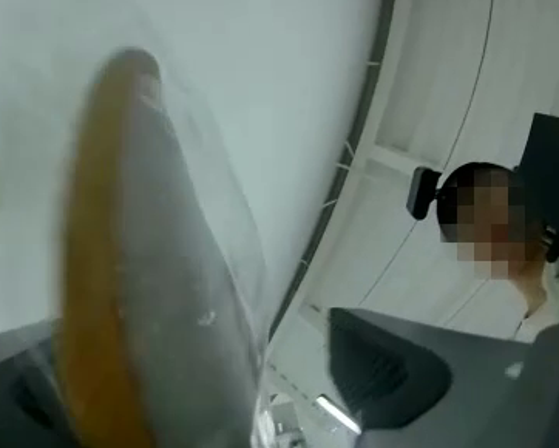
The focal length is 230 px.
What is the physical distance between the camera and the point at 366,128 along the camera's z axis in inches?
59.78

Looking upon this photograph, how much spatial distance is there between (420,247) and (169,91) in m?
1.879

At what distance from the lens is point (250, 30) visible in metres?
0.566

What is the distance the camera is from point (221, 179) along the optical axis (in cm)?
75.0

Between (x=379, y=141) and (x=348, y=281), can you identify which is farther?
(x=348, y=281)

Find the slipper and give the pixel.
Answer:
(156, 308)

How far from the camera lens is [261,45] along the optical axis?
62.9cm

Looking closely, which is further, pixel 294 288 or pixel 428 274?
pixel 294 288

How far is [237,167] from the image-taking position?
31.74 inches

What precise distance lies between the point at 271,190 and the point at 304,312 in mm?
1634

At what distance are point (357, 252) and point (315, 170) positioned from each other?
0.976 m

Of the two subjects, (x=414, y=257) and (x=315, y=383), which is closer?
(x=414, y=257)

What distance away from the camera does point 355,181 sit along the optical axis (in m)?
1.707

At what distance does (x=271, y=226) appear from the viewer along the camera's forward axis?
122.7 cm

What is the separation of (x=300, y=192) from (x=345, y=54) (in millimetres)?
786

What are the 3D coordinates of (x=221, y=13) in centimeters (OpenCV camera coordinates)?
(-12.3, -55.8, 46.4)

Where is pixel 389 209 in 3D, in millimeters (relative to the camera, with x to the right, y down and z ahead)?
(834, -101, 1749)

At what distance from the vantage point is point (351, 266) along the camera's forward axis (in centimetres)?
210.4
